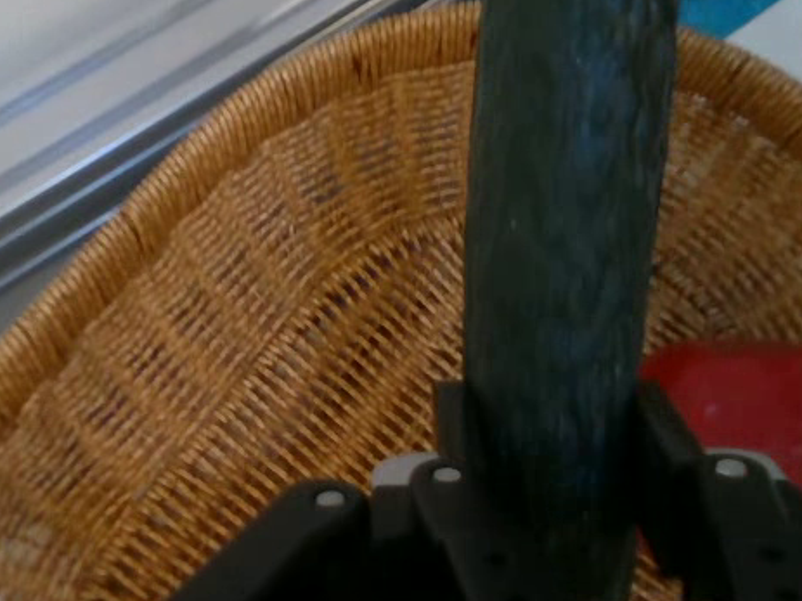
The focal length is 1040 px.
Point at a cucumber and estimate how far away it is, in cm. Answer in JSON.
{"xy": [574, 191], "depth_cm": 14.9}
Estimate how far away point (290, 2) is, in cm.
52.6
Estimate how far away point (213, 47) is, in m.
0.52
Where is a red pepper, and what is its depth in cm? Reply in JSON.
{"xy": [752, 399], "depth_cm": 30.7}
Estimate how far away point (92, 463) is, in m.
0.35
